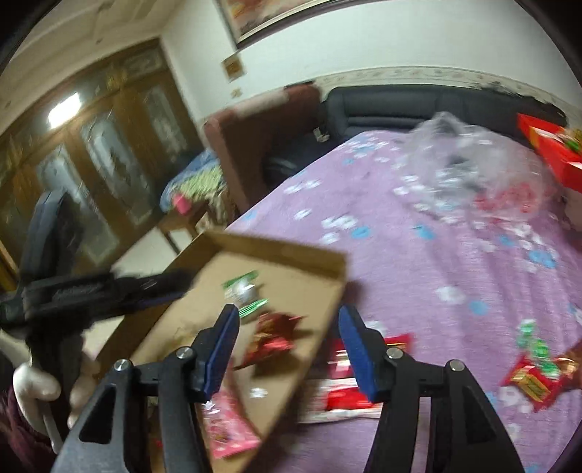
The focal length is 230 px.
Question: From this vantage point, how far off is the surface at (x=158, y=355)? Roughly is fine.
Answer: 8 inches

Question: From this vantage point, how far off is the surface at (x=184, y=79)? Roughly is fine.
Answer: 93 inches

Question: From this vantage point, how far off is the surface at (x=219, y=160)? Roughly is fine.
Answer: 50 inches

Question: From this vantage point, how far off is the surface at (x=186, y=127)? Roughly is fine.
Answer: 106 inches

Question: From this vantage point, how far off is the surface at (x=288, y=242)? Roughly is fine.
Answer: 9 inches

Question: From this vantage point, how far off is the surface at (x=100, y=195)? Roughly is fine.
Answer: 79 inches

